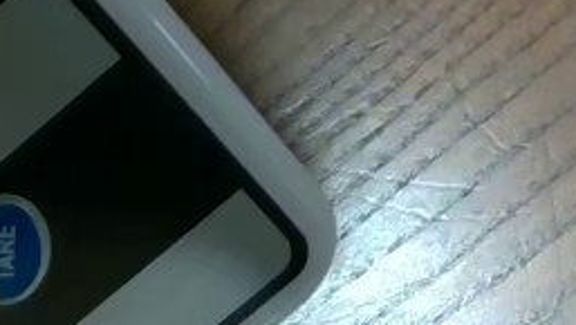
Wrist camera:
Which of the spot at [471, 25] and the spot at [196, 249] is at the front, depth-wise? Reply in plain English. Of the spot at [471, 25] and the spot at [196, 249], the shallower in depth is the spot at [196, 249].
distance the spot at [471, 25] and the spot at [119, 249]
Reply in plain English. The spot at [471, 25] and the spot at [119, 249] sit about 63 mm from each other.
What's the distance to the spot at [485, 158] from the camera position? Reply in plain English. Relative to the camera, the spot at [485, 158] sits at a depth of 123 mm.
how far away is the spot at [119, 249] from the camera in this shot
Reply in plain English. In camera coordinates, the spot at [119, 249] has a depth of 90 mm.
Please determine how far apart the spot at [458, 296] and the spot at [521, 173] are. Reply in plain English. A straight line from the spot at [458, 296] to the spot at [521, 173] would be 24 mm long.
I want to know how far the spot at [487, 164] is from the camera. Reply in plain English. The z-distance from the camera to the spot at [487, 164] is 123 mm.
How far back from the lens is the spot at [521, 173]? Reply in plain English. The camera is separated from the spot at [521, 173] by 126 mm.
